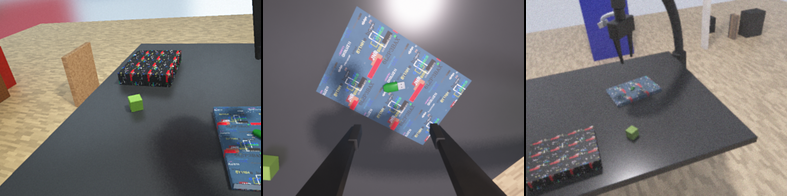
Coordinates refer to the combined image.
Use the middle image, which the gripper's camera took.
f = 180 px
camera to the plug distance pls
Round it. The range from the camera to the plug is 12 inches.
Give me the in-plane correction for aiming the gripper at the cube. Round it. To face the cube head-on, the hand should translate 9 inches left and 6 inches down.
Along the gripper's axis, how far is the cube ahead of the jaws? Round it. For the fingertips to be even with the cube, the arm must advance 5 inches.
